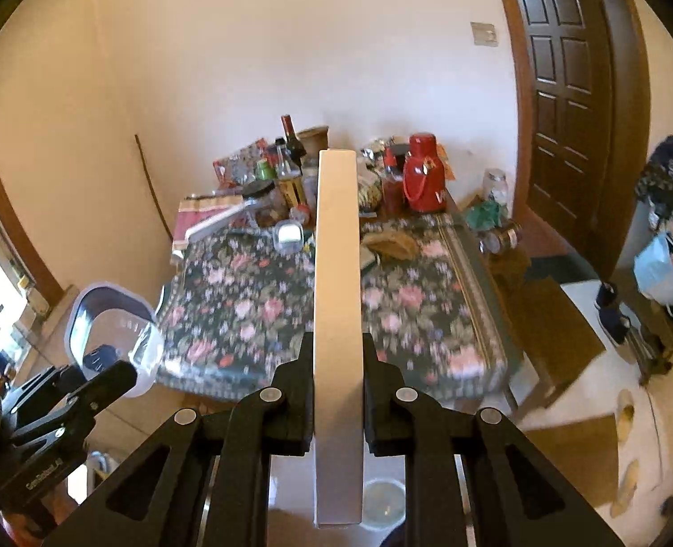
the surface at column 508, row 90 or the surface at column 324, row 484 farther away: the surface at column 508, row 90
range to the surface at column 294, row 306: 50.4 cm
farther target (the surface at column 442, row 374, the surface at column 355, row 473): the surface at column 442, row 374
